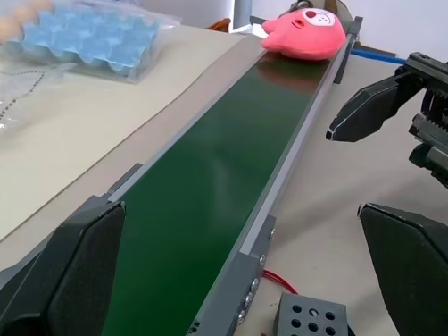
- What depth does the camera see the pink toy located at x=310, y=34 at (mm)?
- Approx. 411 millimetres
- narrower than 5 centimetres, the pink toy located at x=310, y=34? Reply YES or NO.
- NO
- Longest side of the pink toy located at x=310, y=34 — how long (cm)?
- Approx. 9.1 centimetres
